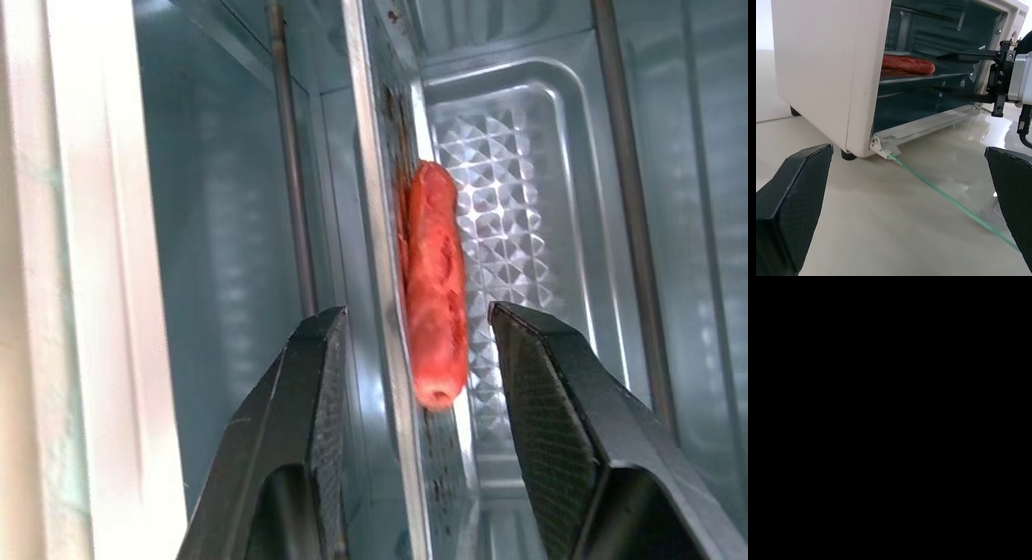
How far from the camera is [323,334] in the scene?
0.08 meters

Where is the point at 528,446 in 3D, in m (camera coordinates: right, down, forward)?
(0.027, 0.029, 0.077)

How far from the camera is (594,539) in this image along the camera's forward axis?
0.06 m

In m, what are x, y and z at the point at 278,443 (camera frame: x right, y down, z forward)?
(-0.012, 0.022, 0.061)

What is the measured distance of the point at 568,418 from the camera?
0.06m

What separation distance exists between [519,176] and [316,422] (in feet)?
0.85

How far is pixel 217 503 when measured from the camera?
0.190 ft

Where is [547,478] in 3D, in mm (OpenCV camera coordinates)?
(27, 31, 70)

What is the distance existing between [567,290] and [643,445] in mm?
238

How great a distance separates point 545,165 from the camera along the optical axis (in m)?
0.28

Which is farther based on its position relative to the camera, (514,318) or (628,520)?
(514,318)

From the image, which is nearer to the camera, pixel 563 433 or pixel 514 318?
pixel 563 433

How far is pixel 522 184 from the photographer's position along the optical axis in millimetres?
286

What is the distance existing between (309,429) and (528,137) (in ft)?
0.89

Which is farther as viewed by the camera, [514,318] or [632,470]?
[514,318]

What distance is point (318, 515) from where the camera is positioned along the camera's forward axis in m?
0.06

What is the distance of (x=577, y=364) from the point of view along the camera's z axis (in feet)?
0.23

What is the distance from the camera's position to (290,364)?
0.07 metres

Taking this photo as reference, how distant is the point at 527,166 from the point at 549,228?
0.04 m
